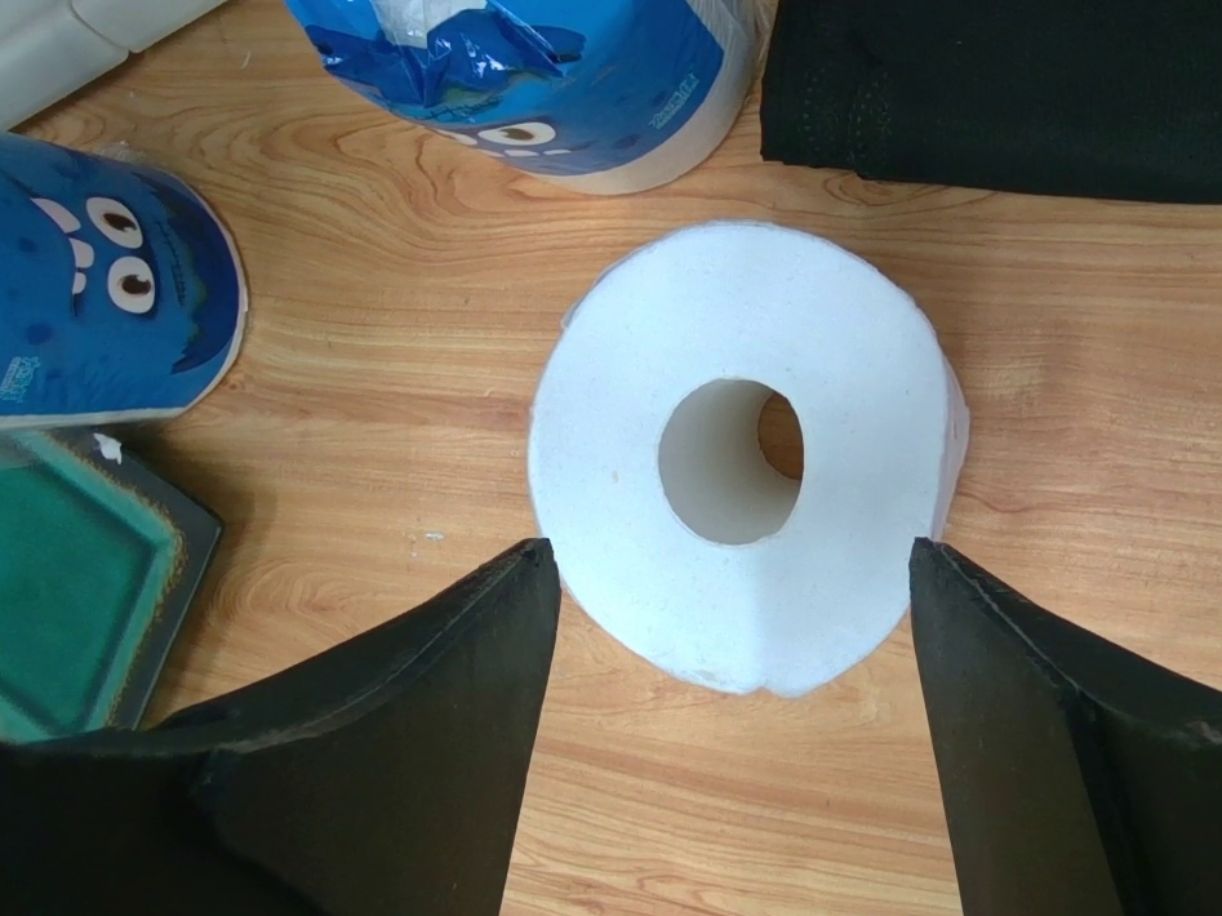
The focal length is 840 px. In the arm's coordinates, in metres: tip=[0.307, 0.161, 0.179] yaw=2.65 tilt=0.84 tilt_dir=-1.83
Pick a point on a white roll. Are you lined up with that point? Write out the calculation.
White roll: at (734, 565)
Going straight down, the gripper lands at: (783, 520)
Error right in the image ≈ -0.012 m
Error up in the image ≈ -0.012 m
Image right, in the arm's axes = (cos(yaw), sin(yaw)) = (cos(2.65), sin(2.65)) = (-0.882, 0.472)
Image up, in the arm's axes = (-sin(yaw), cos(yaw)) = (-0.472, -0.882)
Move = error right * image right + error up * image up = -0.012 * (-0.882, 0.472) + (-0.012) * (-0.472, -0.882) = (0.016, 0.005) m
Target = tip + move = (0.307, 0.161) + (0.016, 0.005) = (0.323, 0.166) m
Length of the move = sqrt(0.016^2 + 0.005^2) = 0.017 m
Lined up (within 0.02 m)? 0.017 < 0.02, so yes
